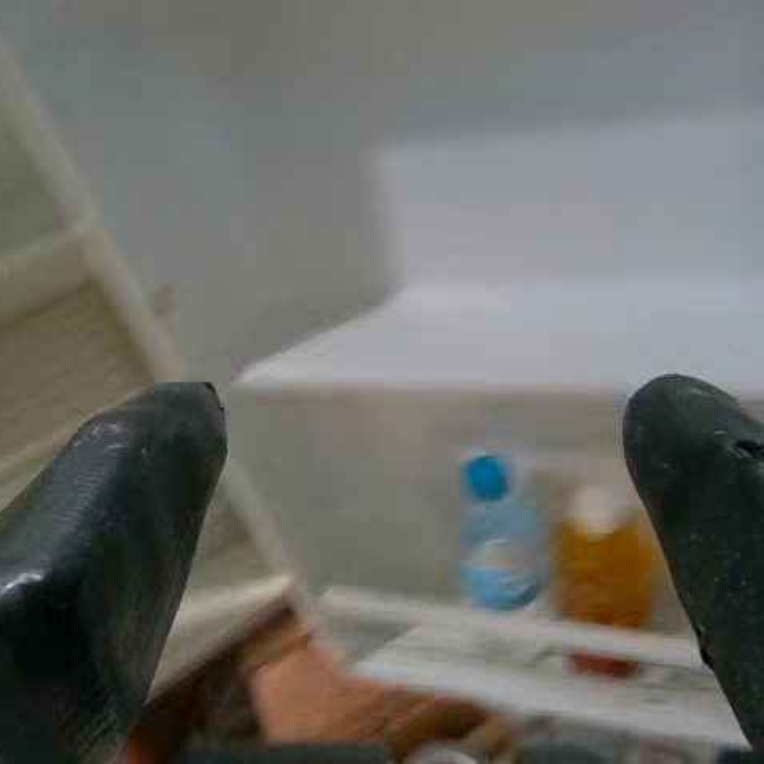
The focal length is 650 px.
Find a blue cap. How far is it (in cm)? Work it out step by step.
Pixel: (484, 473)
Edge pixels: (462, 478), (508, 478)
Size in the image = 508 - 462 = 46 px
Physical size ≈ 3.0 cm
Distance = focal length × physical size / size in the image = 650 × 3.0 / 46 = 42.4 cm
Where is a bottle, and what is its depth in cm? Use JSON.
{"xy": [505, 561], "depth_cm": 43.0}
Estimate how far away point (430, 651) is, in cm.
48.3
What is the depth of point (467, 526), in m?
0.456
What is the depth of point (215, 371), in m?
0.365
